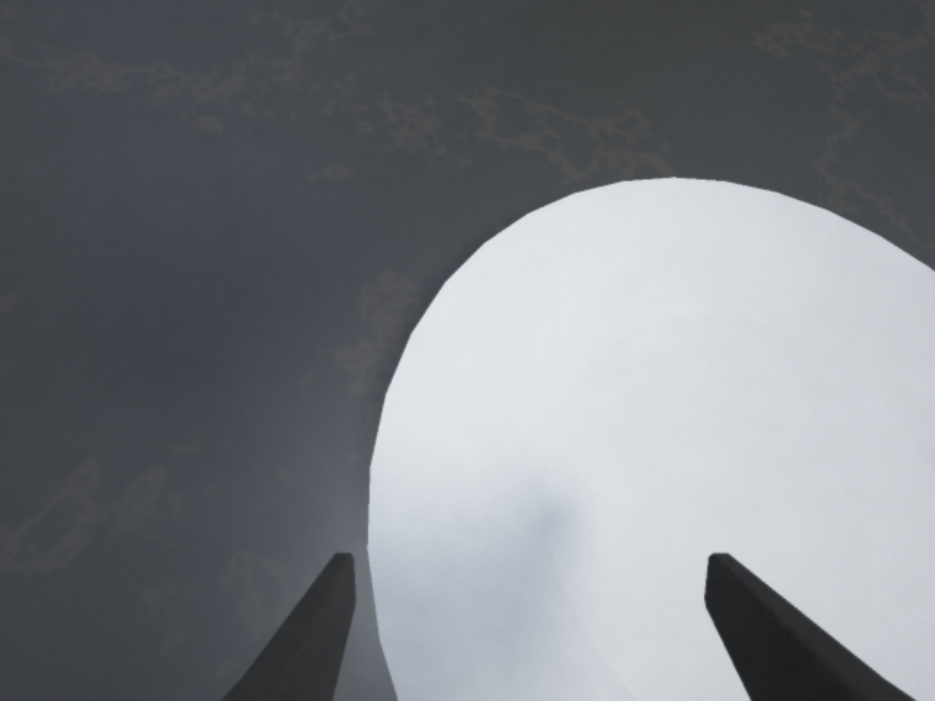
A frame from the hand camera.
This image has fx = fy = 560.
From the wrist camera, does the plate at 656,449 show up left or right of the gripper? right
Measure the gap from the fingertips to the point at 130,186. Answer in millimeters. 166
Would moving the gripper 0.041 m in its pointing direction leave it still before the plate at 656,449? yes
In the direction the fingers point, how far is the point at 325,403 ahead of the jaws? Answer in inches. 2.3
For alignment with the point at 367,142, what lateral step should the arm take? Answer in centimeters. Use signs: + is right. -4.8
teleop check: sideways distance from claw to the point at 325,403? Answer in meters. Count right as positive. -0.051
